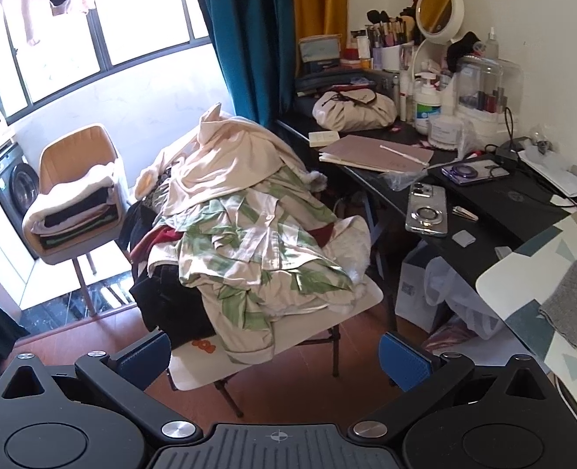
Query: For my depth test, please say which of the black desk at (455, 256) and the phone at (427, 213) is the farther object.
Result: The phone.
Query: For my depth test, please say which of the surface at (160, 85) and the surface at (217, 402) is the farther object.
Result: The surface at (160, 85).
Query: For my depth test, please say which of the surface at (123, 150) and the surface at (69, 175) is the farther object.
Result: The surface at (123, 150).
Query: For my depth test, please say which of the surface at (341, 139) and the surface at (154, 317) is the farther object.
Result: The surface at (341, 139).
